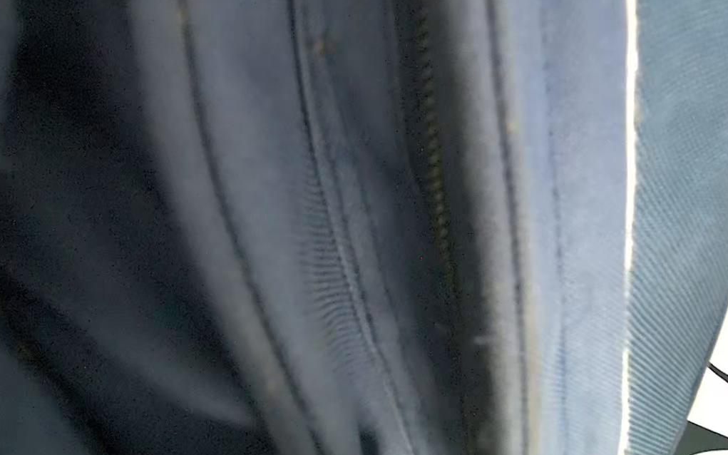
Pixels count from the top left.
How far does point [693, 19] lie from the point of view of this shot?
Answer: About 0.121 m.
what depth is point [724, 404] at
Answer: About 0.674 m.
depth of point [706, 212]
Answer: About 0.162 m.
